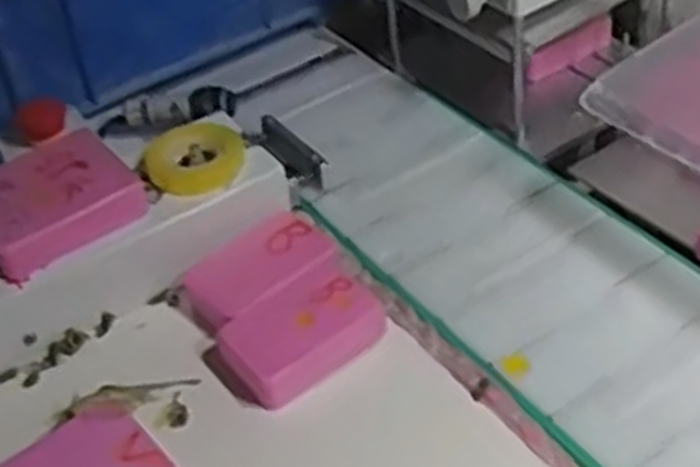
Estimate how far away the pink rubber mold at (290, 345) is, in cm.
49.1
